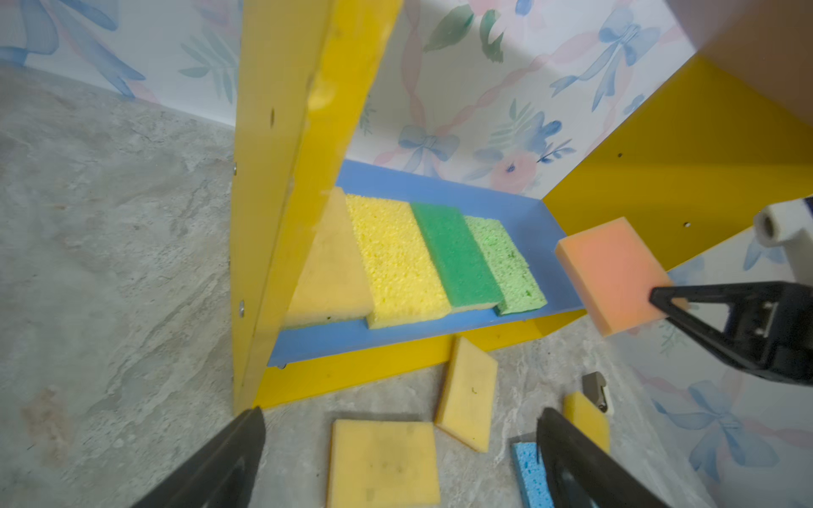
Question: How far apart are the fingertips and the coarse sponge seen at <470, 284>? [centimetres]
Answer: I estimate 19.1 centimetres.

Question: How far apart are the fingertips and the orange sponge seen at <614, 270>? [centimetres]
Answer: I estimate 29.7 centimetres.

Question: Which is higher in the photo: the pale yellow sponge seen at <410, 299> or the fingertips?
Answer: The pale yellow sponge seen at <410, 299> is higher in the photo.

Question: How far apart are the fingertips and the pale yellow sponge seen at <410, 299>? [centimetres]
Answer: I estimate 14.0 centimetres.

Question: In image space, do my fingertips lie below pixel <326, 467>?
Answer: No.

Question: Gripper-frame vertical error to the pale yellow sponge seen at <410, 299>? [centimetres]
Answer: The gripper should go 4.2 centimetres down.

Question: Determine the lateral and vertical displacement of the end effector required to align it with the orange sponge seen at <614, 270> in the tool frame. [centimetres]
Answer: It's 22.2 centimetres right and 5.0 centimetres down in the gripper's frame.

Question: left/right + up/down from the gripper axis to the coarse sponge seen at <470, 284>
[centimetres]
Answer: Move 7.0 centimetres right and 5.2 centimetres down.

